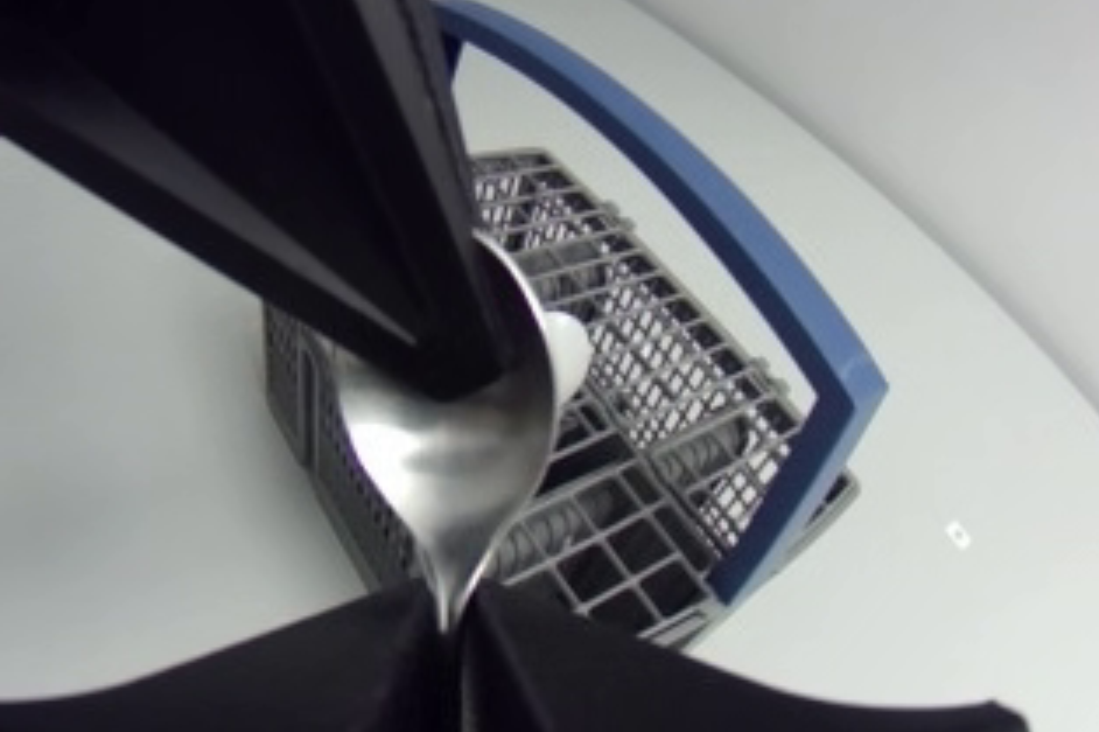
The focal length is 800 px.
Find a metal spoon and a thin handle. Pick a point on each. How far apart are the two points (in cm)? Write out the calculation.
Metal spoon: pixel (460, 453), depth: about 9.9 cm
Thin handle: pixel (831, 355), depth: about 17.2 cm
Offset in the image plane: about 8.8 cm
Depth offset = 17.2 - 9.9 = 7.3 cm
Total distance = sqrt(offset in the image plane^2 + depth offset^2) = sqrt(8.8^2 + 7.3^2) = 11.4 cm
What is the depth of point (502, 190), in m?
0.356
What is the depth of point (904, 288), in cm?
56.1
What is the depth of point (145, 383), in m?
0.393
